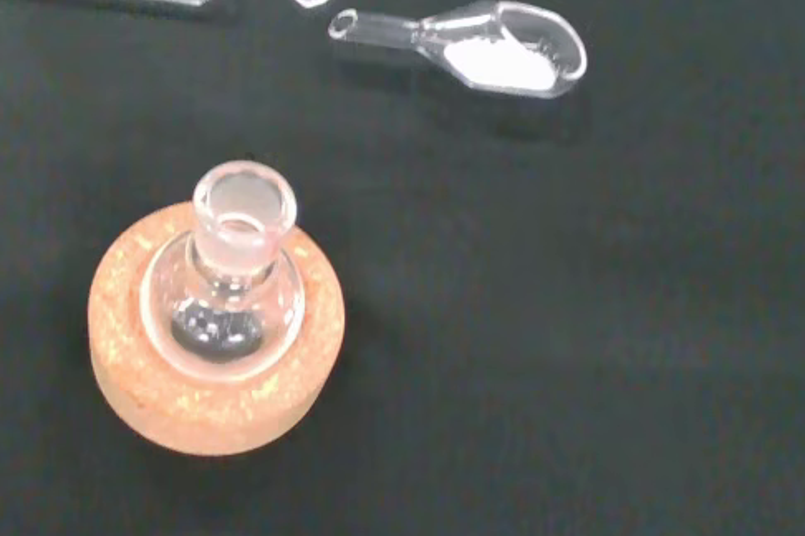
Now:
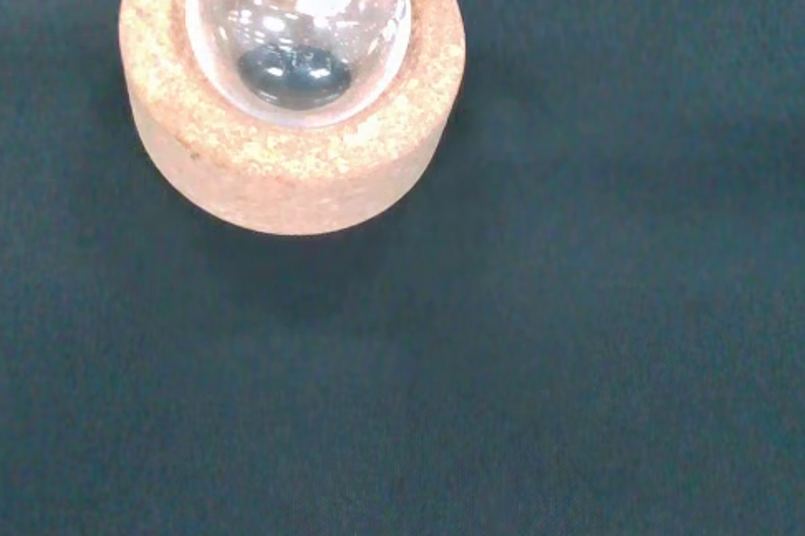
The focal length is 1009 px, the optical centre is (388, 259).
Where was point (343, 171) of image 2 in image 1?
[250, 418]
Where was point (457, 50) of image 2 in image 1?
[338, 325]
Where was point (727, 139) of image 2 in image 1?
[541, 377]
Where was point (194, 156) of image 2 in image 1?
[140, 405]
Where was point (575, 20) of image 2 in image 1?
[432, 281]
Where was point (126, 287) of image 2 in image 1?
[79, 498]
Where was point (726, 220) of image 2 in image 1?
[537, 442]
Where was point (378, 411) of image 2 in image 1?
out of view
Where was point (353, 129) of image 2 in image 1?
[259, 386]
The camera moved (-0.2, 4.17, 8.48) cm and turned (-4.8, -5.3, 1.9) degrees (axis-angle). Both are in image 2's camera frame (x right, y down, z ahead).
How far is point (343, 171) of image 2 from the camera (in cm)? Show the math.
Same point in image 1: (250, 418)
Lens distortion: small
With the camera's turn undone = (250, 418) rotated by (4.8, 5.3, -1.9) degrees = (349, 334)
Shift in y = 334 − 171 = 163 px
Pixels from centre = 334 − 259 = 75 px
Depth = (focal length × move down − pixels from centre × move ahead) / shift = (1009 × 4.17 − 75 × 8.48) / 163 = (4207.53 − 636) / 163 = 3571.53 / 163 = 21.9 cm
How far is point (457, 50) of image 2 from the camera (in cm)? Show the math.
Same point in image 1: (338, 325)
Lens distortion: small
With the camera's turn undone = (338, 325) rotated by (4.8, 5.3, -1.9) degrees = (432, 240)
Shift in y = 240 − 50 = 190 px
Pixels from centre = 240 − 259 = -19 px
Depth = (focal length × move down − pixels from centre × move ahead) / shift = (1009 × 4.17 − (-19) × 8.48) / 190 = (4207.53 − (-161.12)) / 190 = 4368.65 / 190 = 23.0 cm
